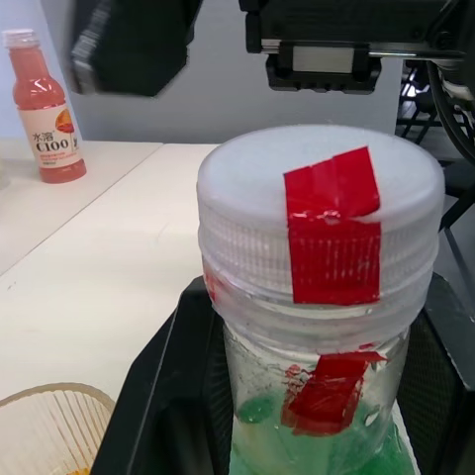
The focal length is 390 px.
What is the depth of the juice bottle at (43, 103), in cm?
49.2
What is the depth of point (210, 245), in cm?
5.8
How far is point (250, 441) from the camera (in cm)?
7.2
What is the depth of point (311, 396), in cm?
6.1
